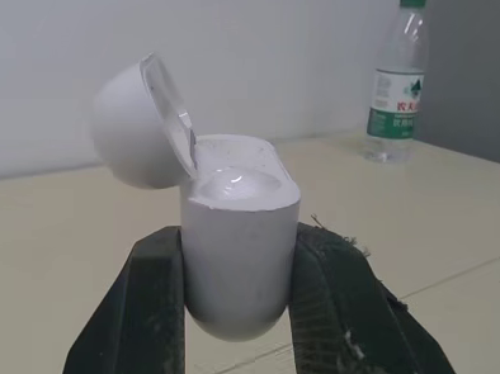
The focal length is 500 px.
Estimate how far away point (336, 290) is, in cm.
7.0
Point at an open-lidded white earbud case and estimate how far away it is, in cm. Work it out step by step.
Pixel: (240, 197)
Endpoints: (136, 65), (280, 313)
Size in pixels = √((280 − 136)² + (313 − 65)²) = 287 px
Actual size ≈ 4.8 cm
Depth = focal length × actual size ÷ size in pixels = 500 × 4.8 ÷ 287 = 8.4 cm
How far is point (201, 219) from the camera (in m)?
0.081
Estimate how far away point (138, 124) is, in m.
0.077
